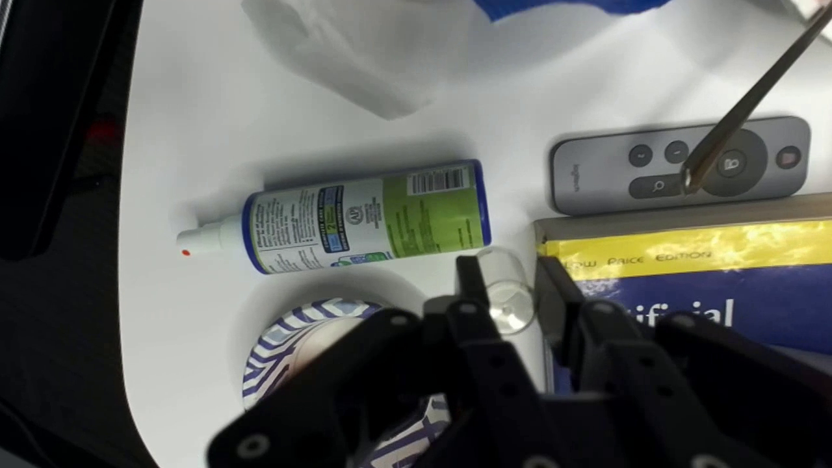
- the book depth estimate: 252 mm
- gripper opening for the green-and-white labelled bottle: 47 mm
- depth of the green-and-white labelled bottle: 255 mm
